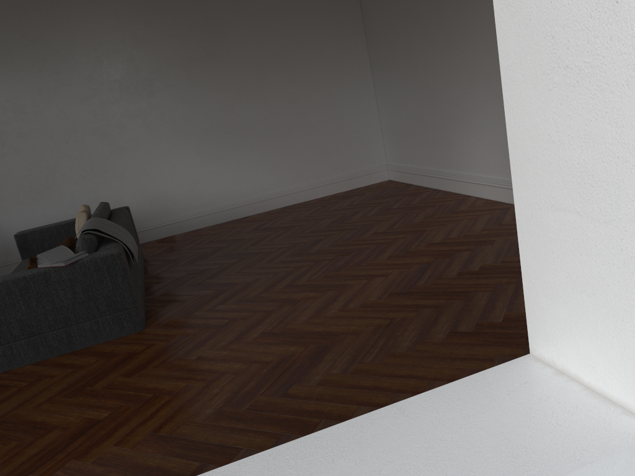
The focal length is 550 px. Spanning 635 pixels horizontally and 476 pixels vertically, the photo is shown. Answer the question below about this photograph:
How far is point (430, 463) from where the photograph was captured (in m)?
0.83

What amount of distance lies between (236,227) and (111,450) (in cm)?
474

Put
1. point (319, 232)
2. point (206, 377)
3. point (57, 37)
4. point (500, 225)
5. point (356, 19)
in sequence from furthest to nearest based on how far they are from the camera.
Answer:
point (356, 19)
point (57, 37)
point (319, 232)
point (500, 225)
point (206, 377)

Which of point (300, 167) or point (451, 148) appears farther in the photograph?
point (300, 167)

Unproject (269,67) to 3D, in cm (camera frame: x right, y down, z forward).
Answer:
(-66, -250, 752)

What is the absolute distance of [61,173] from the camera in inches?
276

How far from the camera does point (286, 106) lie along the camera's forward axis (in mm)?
7694

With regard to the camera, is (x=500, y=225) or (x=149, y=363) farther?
(x=500, y=225)

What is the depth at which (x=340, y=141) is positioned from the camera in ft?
26.4

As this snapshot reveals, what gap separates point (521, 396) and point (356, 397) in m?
1.82

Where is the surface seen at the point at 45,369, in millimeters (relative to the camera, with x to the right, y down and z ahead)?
(-1900, 833, 3843)

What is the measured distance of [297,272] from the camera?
15.8 ft

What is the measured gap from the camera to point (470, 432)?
879 millimetres

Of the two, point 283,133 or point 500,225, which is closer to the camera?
point 500,225

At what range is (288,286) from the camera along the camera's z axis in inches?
177

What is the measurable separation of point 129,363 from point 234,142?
14.9 ft

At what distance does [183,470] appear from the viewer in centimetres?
241

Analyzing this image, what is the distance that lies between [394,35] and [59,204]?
4.81m

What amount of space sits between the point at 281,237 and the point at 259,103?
7.74 feet

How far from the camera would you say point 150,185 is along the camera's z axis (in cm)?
737

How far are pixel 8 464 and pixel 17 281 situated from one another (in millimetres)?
1513

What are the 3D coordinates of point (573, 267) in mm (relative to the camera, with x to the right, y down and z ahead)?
(412, 28, 886)

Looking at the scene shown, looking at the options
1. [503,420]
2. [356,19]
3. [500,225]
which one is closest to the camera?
[503,420]
